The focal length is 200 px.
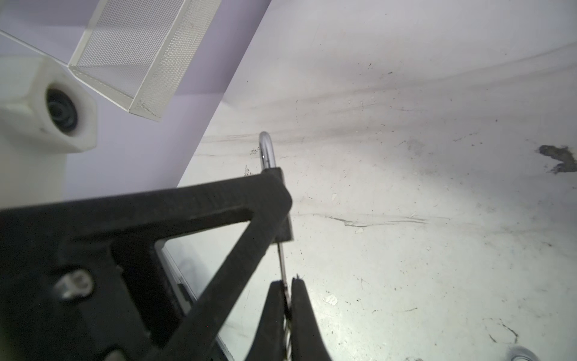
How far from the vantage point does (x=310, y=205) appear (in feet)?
1.033

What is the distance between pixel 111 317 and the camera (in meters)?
0.053

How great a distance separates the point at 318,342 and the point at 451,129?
0.287 m

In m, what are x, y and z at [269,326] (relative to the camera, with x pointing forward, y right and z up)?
(0.067, -0.005, -0.047)

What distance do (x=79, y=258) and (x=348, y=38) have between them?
1.355 feet

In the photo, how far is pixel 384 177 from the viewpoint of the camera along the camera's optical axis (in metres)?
0.273

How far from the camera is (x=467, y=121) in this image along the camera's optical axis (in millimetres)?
242

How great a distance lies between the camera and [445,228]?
230mm

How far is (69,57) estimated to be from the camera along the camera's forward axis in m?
0.310

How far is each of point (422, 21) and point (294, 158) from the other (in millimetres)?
265

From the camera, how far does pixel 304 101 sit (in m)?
0.364

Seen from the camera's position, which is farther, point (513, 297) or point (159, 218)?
point (513, 297)

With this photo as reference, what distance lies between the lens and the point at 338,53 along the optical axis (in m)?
0.351

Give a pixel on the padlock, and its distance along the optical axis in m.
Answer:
(287, 228), 0.080 m

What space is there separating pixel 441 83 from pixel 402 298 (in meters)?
0.257

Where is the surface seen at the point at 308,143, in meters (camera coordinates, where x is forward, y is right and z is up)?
(0.341, 0.039, 0.049)

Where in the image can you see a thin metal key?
(282, 262)

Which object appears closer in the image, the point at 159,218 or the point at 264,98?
the point at 159,218

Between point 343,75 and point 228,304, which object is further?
point 343,75
